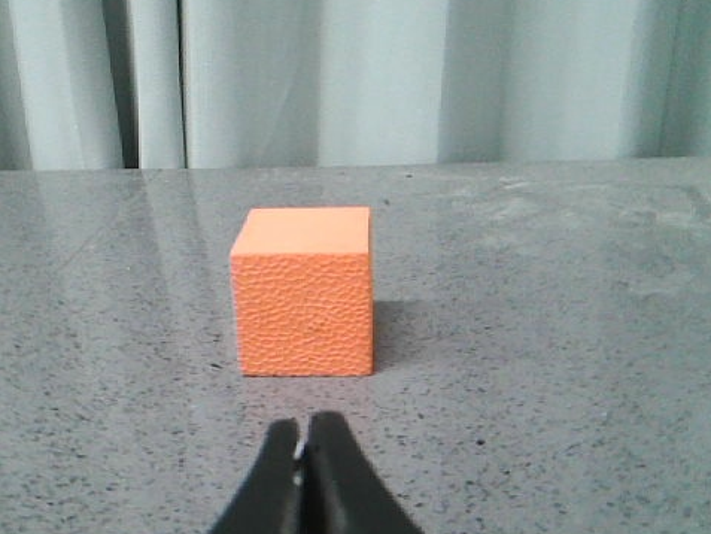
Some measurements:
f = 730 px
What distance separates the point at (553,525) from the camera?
Approximately 24.2 cm.
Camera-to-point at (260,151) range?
Approximately 67.5 cm.
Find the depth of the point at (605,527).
Approximately 24.2 cm.
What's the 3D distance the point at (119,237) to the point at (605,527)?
Approximately 37.3 cm.
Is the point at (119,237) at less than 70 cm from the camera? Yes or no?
Yes.
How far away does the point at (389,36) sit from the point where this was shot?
Approximately 62.4 cm.
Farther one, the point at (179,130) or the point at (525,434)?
The point at (179,130).
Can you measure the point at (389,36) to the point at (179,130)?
Approximately 20.5 cm.
